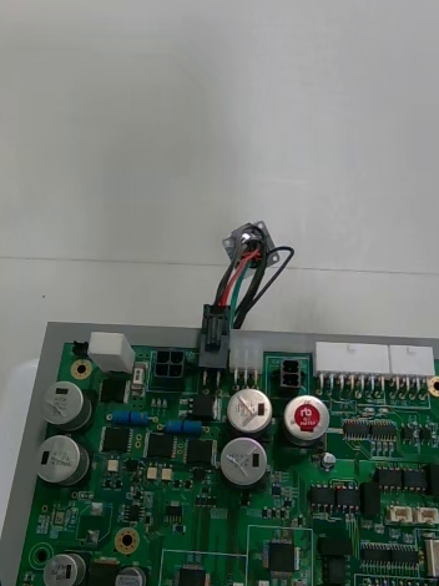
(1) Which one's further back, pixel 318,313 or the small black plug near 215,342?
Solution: Pixel 318,313 sits farther back.
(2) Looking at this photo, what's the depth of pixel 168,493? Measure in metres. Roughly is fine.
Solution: I'd say 0.19 m.
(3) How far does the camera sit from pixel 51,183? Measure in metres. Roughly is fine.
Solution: Its depth is about 0.46 m.
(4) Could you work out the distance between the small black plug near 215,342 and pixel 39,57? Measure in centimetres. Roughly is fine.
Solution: roughly 48 cm
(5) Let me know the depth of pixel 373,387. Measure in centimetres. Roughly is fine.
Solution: Approximately 21 cm.
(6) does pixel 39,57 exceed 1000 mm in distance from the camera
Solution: no
